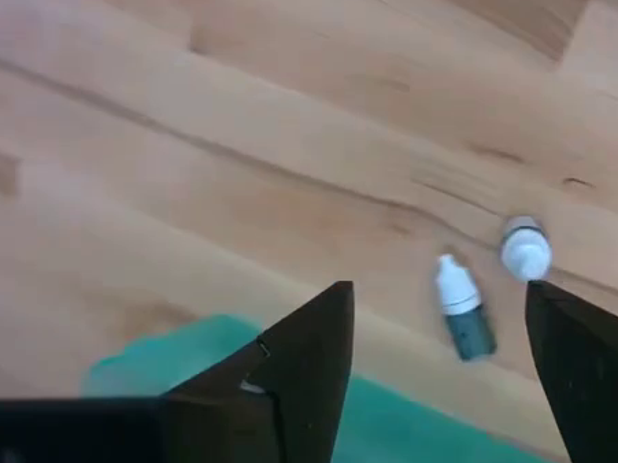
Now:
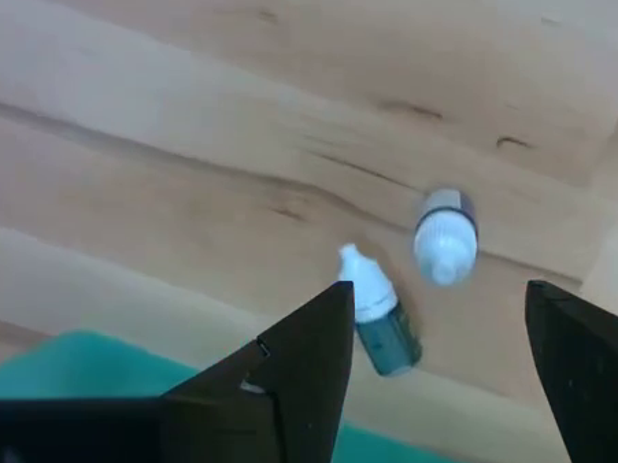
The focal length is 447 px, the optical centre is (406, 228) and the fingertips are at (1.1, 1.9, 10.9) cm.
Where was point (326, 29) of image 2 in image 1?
[435, 93]
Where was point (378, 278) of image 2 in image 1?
[467, 282]
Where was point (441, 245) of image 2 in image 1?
[522, 257]
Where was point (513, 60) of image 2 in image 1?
[578, 121]
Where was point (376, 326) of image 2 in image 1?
[463, 319]
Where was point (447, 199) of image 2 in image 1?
[525, 222]
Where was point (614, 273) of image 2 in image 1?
out of view
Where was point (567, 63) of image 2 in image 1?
out of view
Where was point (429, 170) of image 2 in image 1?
[510, 200]
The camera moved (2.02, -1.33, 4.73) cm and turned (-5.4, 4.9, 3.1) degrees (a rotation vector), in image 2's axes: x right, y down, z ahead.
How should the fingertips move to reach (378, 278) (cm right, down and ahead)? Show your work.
Same point in image 1: (467, 282)
Lens distortion: small
Corrected for the turn = (467, 282) rotated by (5.4, -4.9, -3.1) degrees = (430, 237)
Disparity in x = 430 - 378 = 52 px
Pixels from centre = 430 - 406 = 24 px
Depth = (focal length * move right - pixels from centre * move ahead) / disparity = (447 * 2.02 - 24 * 4.73) / 52 = (902.94 - 113.52) / 52 = 789.42 / 52 = 15.2 cm
Right of the camera = (x - centre x) * depth / focal length = (378 - 406) * 15.2 / 447 = -1.0 cm
Down from the camera = (y - centre y) * depth / focal length = (278 - 228) * 15.2 / 447 = 1.7 cm
From the fingertips = (right, down, depth) - fingertips = (-1.0, 1.7, 15.2) - (1.1, 1.9, 10.9) = (-2.1, -0.2, 4.3) cm
Between the fingers? no
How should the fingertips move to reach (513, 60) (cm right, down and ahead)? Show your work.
Same point in image 1: (578, 121)
Lens distortion: small, but the shift is too small to rely on once the turn is undone
Depth by eye: about 13.7 cm
Right of the camera = (x - centre x) * depth / focal length = (513 - 406) * 13.7 / 447 = 3.3 cm
Down from the camera = (y - centre y) * depth / focal length = (60 - 228) * 13.7 / 447 = -5.1 cm
From the fingertips = (right, down, depth) - fingertips = (3.3, -5.1, 13.7) - (1.1, 1.9, 10.9) = (2.2, -7.0, 2.8) cm
Between the fingers? no
